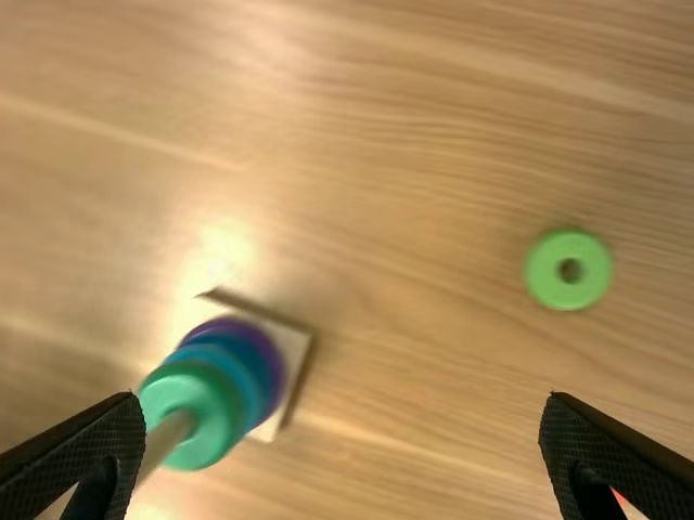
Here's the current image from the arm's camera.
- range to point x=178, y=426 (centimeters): 20.2
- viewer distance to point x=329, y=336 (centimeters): 30.4
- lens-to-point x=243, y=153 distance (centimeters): 29.7
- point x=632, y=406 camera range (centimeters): 28.8
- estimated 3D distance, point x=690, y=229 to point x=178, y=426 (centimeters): 33.2
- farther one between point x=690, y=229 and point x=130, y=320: point x=130, y=320
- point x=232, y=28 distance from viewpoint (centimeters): 28.9
